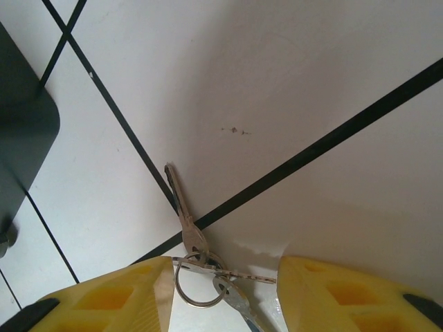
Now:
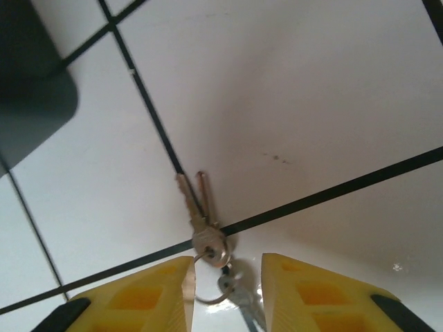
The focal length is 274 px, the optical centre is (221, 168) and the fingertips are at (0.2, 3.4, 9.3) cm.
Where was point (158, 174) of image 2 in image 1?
[134, 172]
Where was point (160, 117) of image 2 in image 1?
[123, 114]
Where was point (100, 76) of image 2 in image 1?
[69, 87]
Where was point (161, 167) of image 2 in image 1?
[135, 164]
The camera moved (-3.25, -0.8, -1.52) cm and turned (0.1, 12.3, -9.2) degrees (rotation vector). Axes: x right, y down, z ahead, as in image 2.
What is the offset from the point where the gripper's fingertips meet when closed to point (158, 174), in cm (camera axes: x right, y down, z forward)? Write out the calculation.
Match in image 1: (134, 172)
Lens distortion: small
With the camera's turn undone = (134, 172) rotated by (-0.1, -12.3, 9.2) degrees = (64, 153)
Disparity in x = 64 − 158 = -94 px
Pixels from centre = 64 − 221 = -157 px
Depth = (focal length × move right − pixels from centre × move ahead) / disparity = (274 × (-3.25) − (-157) × (-1.52)) / (-94) = (-890.5 − 238.64) / (-94) = -1129.14 / (-94) = 12.0 cm
Right of the camera = (x − centre x) × depth / focal length = (158 − 221) × 12.0 / 274 = -2.8 cm
Down from the camera = (y − centre y) × depth / focal length = (174 − 168) × 12.0 / 274 = 0.3 cm
From the fingertips = (right, down, depth) − fingertips = (-2.8, 0.3, 12.0) − (0.2, 3.4, 9.3) = (-3.0, -3.1, 2.7) cm
If I closed now, would that point be between the fingertips? no
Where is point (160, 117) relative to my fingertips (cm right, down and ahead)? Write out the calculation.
Match in image 1: (123, 114)
Lens distortion: small
With the camera's turn undone = (123, 114) rotated by (-0.1, -12.3, 9.2) degrees = (62, 87)
Disparity in x = 62 − 160 = -98 px
Pixels from centre = 62 − 221 = -159 px
Depth = (focal length × move right − pixels from centre × move ahead) / disparity = (274 × (-3.25) − (-159) × (-1.52)) / (-98) = (-890.5 − 241.68) / (-98) = -1132.18 / (-98) = 11.6 cm
Right of the camera = (x − centre x) × depth / focal length = (160 − 221) × 11.6 / 274 = -2.6 cm
Down from the camera = (y − centre y) × depth / focal length = (117 − 168) × 11.6 / 274 = -2.2 cm
From the fingertips = (right, down, depth) − fingertips = (-2.6, -2.2, 11.6) − (0.2, 3.4, 9.3) = (-2.8, -5.6, 2.3) cm
If I closed now, would that point be between the fingertips? no
